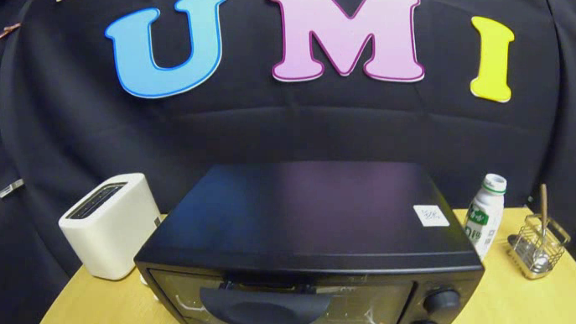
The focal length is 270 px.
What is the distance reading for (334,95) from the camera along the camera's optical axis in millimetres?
662

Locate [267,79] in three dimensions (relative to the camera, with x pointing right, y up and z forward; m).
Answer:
(-0.051, 0.236, 0.650)

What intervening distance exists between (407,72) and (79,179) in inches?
40.36

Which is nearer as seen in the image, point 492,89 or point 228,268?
point 228,268

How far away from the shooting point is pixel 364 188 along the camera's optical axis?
30.2 centimetres

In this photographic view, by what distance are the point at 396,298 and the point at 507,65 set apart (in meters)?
0.856

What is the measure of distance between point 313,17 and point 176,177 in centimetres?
60.5

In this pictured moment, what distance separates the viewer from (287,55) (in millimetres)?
630

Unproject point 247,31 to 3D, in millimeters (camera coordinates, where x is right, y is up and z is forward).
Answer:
(-102, 376, 603)

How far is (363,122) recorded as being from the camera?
683 mm

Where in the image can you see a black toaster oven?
[308,243]

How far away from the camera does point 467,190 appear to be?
73.7cm

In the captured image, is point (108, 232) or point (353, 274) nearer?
point (353, 274)

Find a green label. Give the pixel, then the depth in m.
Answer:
[483,217], 0.333 m

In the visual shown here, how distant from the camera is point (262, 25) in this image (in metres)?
0.598

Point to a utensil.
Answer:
[538,252]

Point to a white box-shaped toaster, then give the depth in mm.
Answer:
(109, 225), 396 mm

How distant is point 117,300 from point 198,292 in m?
0.279

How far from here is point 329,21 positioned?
23.31 inches

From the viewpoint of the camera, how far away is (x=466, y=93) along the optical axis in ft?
2.091

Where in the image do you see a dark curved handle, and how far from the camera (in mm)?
[265, 308], 174 mm

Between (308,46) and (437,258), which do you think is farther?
(308,46)
